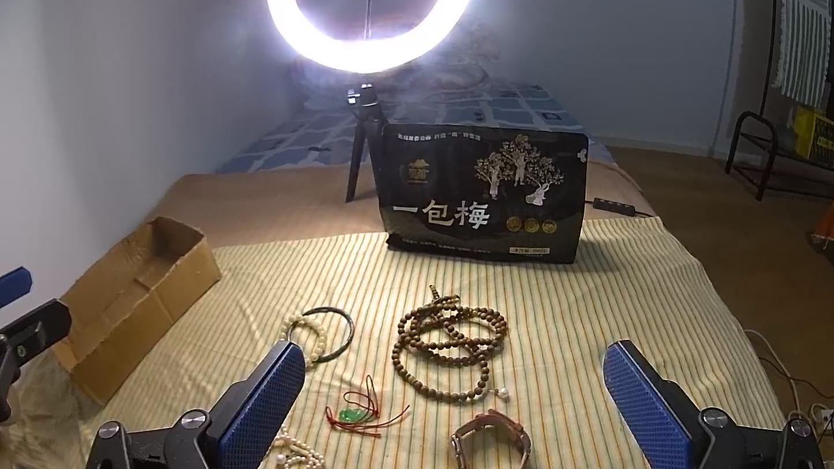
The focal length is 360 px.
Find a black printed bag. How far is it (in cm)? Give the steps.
Position in the image: (485, 201)
Opposite edges: (376, 185), (584, 200)
Size in the image = √((584 - 376)² + (200 - 185)²) = 209 px
True size ≈ 23.8 cm
Distance = focal length × true size / size in the image = 360 × 23.8 / 209 = 41.0 cm
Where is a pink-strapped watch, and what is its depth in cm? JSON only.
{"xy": [492, 451], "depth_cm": 23.0}
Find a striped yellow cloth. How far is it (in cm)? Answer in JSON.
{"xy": [606, 318], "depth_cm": 33.3}
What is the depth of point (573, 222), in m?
0.38
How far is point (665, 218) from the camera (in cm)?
118.1
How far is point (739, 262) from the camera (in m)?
0.95
